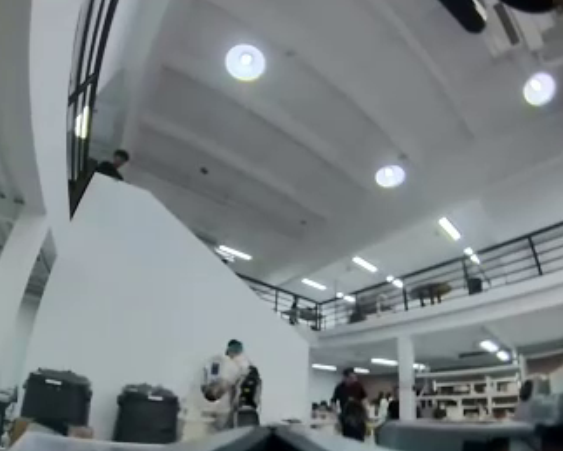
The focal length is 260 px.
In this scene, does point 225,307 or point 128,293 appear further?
point 225,307

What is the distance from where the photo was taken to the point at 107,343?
7.720 feet

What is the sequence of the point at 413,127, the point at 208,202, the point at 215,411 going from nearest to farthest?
the point at 215,411, the point at 413,127, the point at 208,202

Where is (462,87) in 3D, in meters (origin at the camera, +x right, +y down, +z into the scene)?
(3.344, -2.763, 4.424)

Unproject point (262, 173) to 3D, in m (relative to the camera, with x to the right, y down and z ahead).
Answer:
(-0.469, -1.315, 6.726)

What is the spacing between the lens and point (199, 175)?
6765 mm

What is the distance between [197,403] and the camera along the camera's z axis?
8.714ft

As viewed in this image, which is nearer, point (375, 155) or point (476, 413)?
point (476, 413)

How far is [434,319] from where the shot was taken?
4357 millimetres

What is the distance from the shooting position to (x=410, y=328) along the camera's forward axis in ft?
15.32

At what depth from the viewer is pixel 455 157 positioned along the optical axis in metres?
5.73

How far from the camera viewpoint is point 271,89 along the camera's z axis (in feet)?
16.75

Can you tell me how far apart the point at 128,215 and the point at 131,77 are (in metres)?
2.07

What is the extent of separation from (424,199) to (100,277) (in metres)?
6.82

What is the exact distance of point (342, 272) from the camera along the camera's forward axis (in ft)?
31.14

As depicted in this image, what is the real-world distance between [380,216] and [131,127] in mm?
6192

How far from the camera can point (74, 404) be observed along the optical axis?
4.669 feet

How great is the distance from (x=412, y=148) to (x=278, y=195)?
138.54 inches

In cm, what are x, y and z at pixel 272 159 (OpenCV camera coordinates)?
(-19.8, -157.9, 639.8)

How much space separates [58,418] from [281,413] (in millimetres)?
3106

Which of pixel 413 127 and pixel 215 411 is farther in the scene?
pixel 413 127

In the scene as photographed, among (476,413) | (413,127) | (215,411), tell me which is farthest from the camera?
(413,127)

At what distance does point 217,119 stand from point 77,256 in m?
4.07
